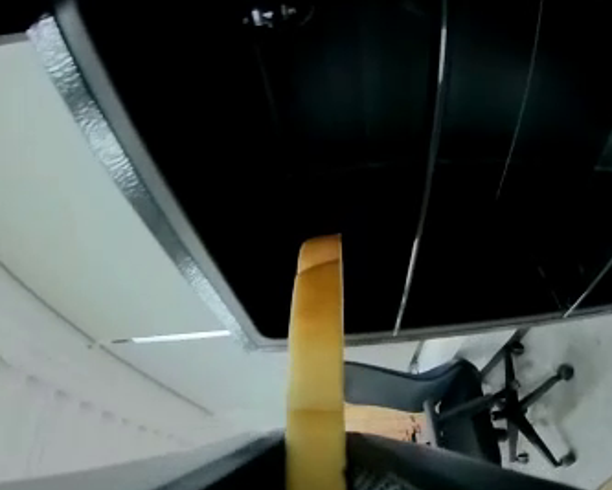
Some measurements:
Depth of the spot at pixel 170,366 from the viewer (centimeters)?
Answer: 179.3
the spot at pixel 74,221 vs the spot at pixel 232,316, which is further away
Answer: spot at pixel 74,221
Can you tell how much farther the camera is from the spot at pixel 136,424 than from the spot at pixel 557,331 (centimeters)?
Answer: 111.7
